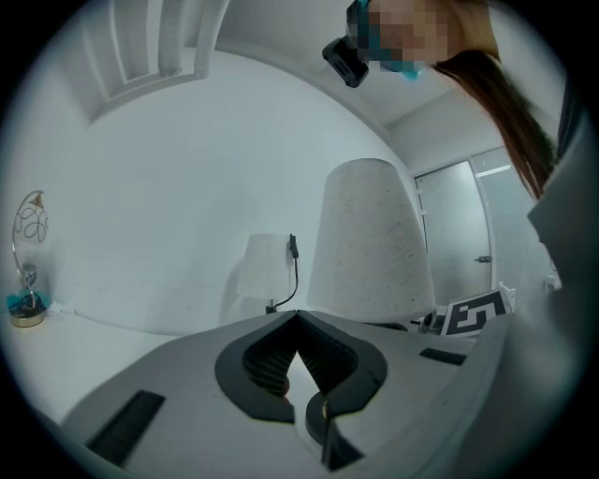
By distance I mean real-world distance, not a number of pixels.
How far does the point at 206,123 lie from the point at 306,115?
24.55 inches

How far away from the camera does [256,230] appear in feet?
1.733

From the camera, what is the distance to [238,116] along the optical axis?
0.526m

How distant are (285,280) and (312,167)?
0.623 meters

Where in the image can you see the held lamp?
(369,242)

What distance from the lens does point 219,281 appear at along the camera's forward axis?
0.441 metres

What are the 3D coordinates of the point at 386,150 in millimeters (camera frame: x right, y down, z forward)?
(1019, -1064, 1358)

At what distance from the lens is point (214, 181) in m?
0.463

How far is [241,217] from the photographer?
50.5 cm

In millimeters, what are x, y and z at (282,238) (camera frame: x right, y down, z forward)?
(-46, -4, 366)

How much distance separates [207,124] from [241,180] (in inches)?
12.72

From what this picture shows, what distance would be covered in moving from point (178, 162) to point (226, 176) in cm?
19.9

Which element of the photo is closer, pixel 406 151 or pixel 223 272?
pixel 223 272

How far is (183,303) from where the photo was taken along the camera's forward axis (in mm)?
370

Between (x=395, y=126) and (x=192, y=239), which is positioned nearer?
(x=192, y=239)

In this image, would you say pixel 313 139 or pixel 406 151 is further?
pixel 406 151

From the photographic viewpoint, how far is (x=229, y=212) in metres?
0.484

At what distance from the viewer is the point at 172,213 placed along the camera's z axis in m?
0.382
